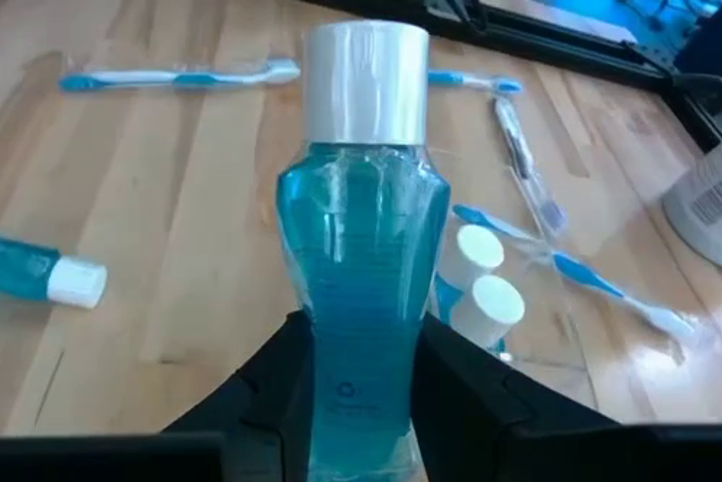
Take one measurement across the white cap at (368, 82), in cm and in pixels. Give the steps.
Actual span ≈ 2.1 cm
Edge pixels: (304, 82), (426, 82)
Span in the image = 426 − 304 = 122 px
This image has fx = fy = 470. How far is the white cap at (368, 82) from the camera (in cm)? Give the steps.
Depth = focal length × actual span ÷ span in the image = 470 × 2.1 ÷ 122 = 8.1 cm
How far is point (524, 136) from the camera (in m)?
0.446
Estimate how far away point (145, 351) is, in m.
0.235
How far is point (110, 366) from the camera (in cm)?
22.6
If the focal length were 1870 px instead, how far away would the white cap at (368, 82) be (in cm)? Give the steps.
Depth = focal length × actual span ÷ span in the image = 1870 × 2.1 ÷ 122 = 32.2 cm
